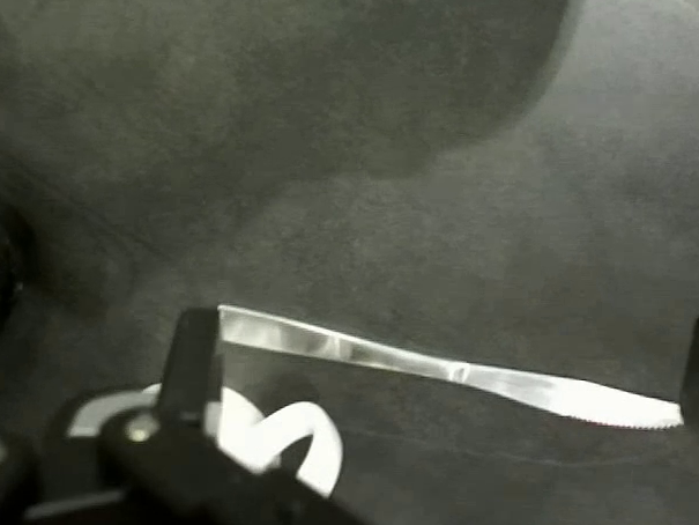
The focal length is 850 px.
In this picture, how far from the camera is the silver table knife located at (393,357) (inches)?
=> 15
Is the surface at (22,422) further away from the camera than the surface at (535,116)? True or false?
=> true
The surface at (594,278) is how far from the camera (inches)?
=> 15
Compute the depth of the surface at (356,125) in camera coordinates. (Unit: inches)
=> 14
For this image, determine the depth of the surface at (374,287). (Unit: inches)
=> 15
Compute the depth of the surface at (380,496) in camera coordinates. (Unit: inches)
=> 17
